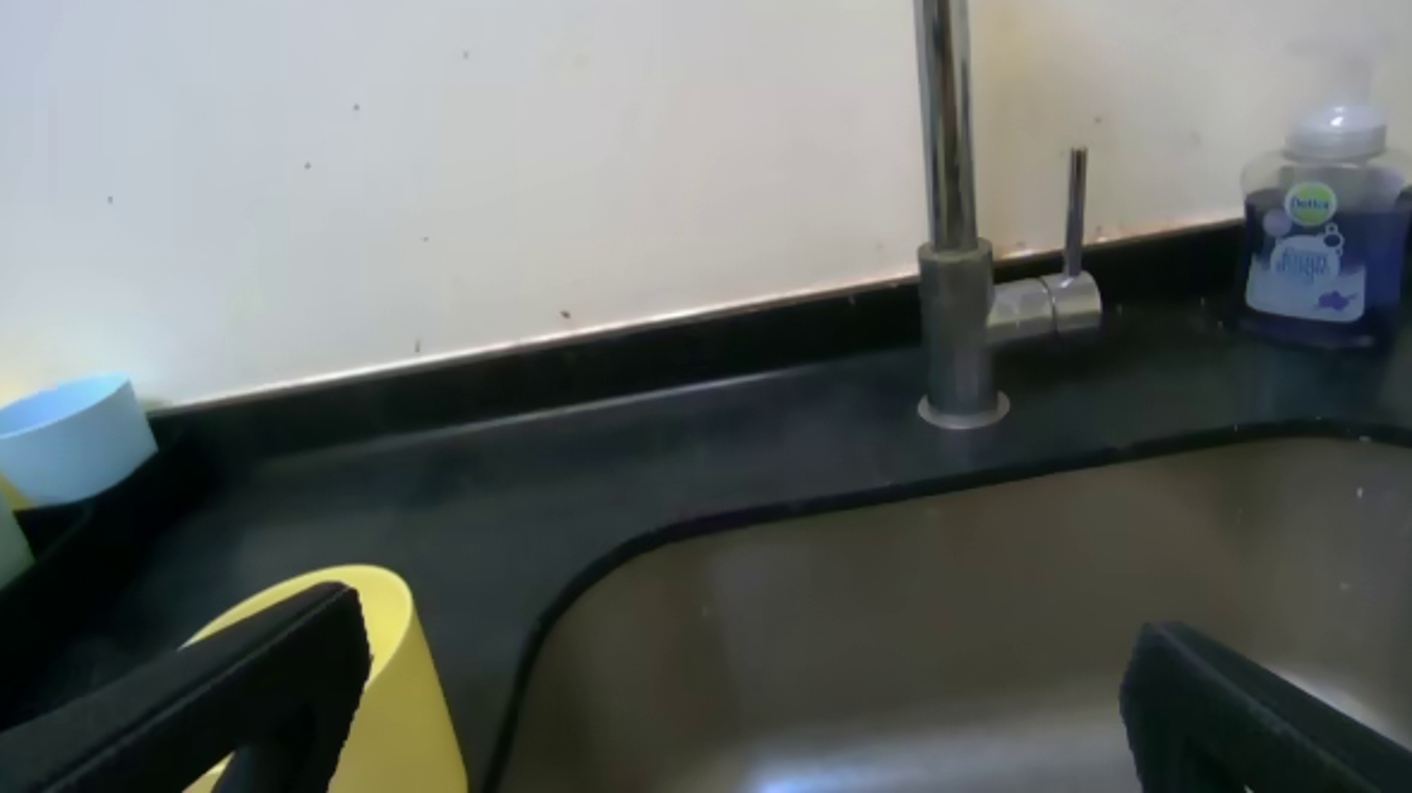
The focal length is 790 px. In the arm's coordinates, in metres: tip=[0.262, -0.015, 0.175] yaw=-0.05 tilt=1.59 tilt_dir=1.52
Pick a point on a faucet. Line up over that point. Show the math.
Faucet: at (945, 171)
Going straight down, the gripper lands: below the image
Offset right in the image ≈ 0.085 m
Offset up in the image ≈ 0.308 m
Image right, in the arm's axes = (cos(yaw), sin(yaw)) = (cos(-0.05), sin(-0.05)) = (0.999, -0.050)
Image up, in the arm's axes = (-sin(yaw), cos(yaw)) = (0.050, 0.999)
Move = offset right · image right + offset up · image up = 0.085 · (0.999, -0.050) + 0.308 · (0.050, 0.999) = (0.100, 0.303) m
New position = tip + move = (0.262, -0.015) + (0.100, 0.303) = (0.362, 0.288) m
Length of the move = √(0.100² + 0.303²) = 0.319 m
Lined up before moving (within 0.02 m)? 0.319 ≥ 0.02, so no
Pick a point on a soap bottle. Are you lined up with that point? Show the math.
Soap bottle: at (1331, 233)
Going straight down, the gripper lands: below the image
Offset right in the image ≈ 0.276 m
Offset up in the image ≈ 0.318 m
Image right, in the arm's axes = (cos(yaw), sin(yaw)) = (cos(-0.05), sin(-0.05)) = (0.999, -0.050)
Image up, in the arm's axes = (-sin(yaw), cos(yaw)) = (0.050, 0.999)
Move = offset right · image right + offset up · image up = 0.276 · (0.999, -0.050) + 0.318 · (0.050, 0.999) = (0.292, 0.304) m
New position = tip + move = (0.262, -0.015) + (0.292, 0.304) = (0.554, 0.289) m
Length of the move = √(0.292² + 0.304²) = 0.422 m
Lined up (within 0.02 m)? 0.422 ≥ 0.02, so no
